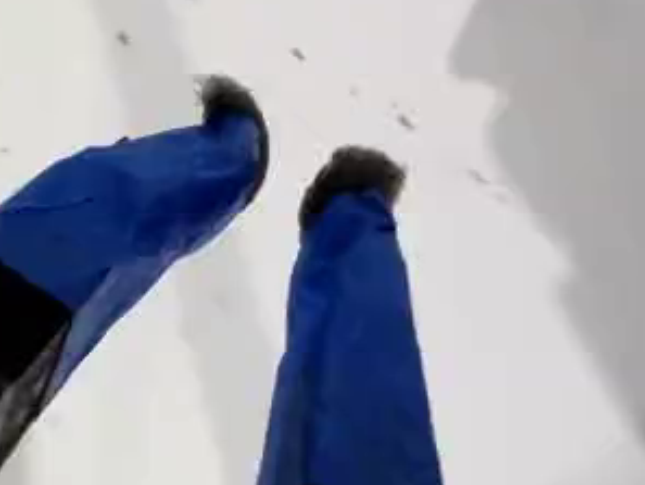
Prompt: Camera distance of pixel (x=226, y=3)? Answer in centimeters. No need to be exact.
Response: Depth: 25 centimeters.

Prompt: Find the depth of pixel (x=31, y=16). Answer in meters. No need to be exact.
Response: I'd estimate 0.33 meters.

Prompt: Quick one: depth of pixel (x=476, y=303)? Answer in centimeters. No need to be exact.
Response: It's roughly 21 centimeters from the lens.

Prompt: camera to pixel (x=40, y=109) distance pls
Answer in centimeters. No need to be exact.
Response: About 34 centimeters from the camera.

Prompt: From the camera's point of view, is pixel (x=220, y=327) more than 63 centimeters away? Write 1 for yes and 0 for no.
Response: 0

